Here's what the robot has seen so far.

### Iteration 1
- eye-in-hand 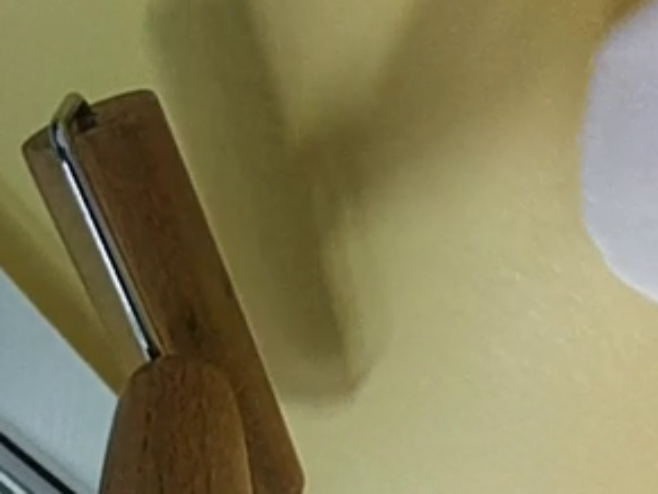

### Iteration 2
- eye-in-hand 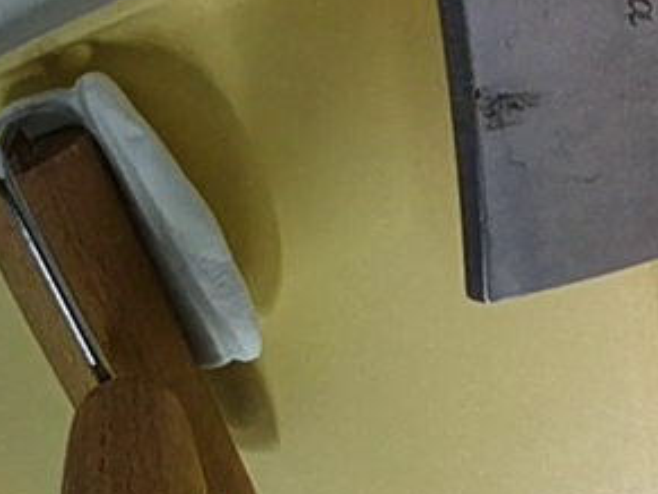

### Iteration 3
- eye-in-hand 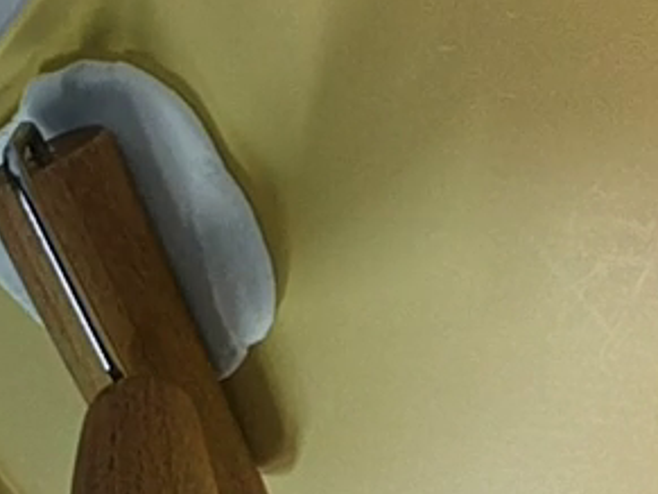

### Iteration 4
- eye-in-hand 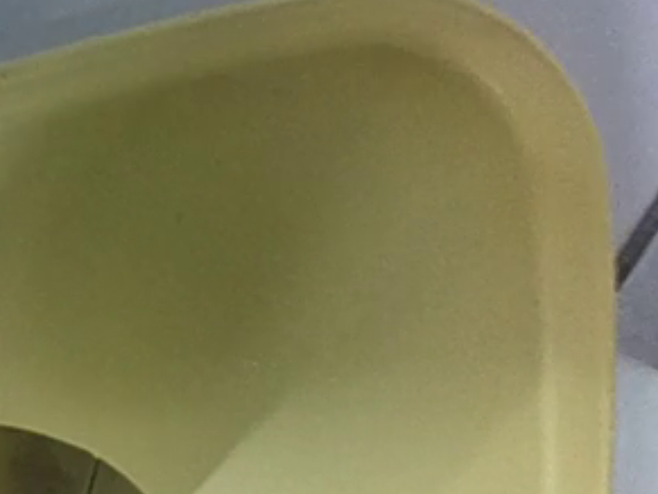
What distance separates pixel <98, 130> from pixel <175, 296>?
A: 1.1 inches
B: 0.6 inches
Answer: A
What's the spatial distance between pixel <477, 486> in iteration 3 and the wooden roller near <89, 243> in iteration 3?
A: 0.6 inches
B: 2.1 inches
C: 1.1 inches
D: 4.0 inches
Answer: D
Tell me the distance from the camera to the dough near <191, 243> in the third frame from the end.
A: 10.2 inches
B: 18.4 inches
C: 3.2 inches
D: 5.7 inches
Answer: D
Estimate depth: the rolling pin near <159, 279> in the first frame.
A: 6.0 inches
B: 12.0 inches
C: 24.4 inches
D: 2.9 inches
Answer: A
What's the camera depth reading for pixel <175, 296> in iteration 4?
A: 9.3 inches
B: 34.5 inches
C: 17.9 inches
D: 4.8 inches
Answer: D
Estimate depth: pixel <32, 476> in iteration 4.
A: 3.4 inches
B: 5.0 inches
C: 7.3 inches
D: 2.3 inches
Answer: A
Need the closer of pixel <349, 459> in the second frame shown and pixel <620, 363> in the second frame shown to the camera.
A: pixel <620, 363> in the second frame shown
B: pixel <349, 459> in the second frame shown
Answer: A
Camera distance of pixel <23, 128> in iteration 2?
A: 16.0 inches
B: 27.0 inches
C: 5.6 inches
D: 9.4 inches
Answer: C
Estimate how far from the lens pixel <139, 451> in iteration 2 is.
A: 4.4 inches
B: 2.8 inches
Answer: A
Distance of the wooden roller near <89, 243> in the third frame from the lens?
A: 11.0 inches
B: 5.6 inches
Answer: B
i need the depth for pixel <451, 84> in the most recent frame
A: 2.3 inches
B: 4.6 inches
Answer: B
